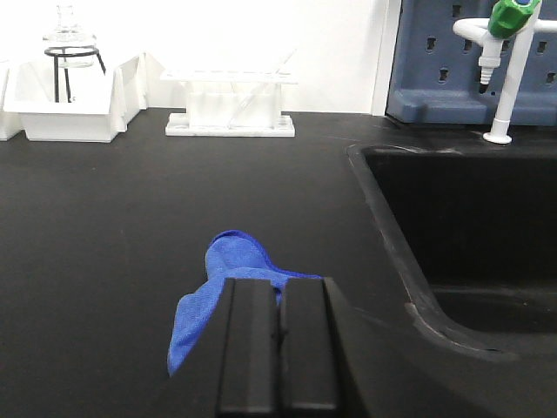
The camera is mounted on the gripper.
camera-to-spot at pixel (320, 230) distance ... 47 centimeters.
depth to the spot at pixel (369, 306) ... 36 centimeters.
farther item, the spot at pixel (458, 238) vs the spot at pixel (243, 335) ... The spot at pixel (458, 238).
the spot at pixel (243, 335) ↔ the spot at pixel (297, 70) distance ... 81 centimeters.
closer to camera (the spot at pixel (168, 185) vs the spot at pixel (297, 70)) ... The spot at pixel (168, 185).
range to the spot at pixel (554, 234) ... 75 centimeters.
distance from the spot at pixel (554, 234) to the spot at pixel (458, 238) ... 17 centimeters.
